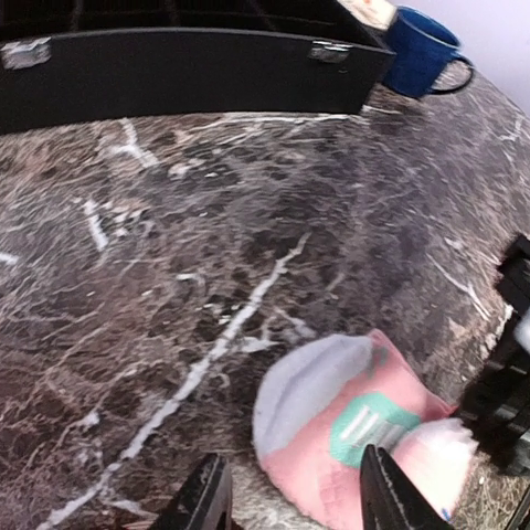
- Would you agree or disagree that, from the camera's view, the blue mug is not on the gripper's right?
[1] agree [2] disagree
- [2]
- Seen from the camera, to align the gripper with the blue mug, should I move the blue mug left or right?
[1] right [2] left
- [2]
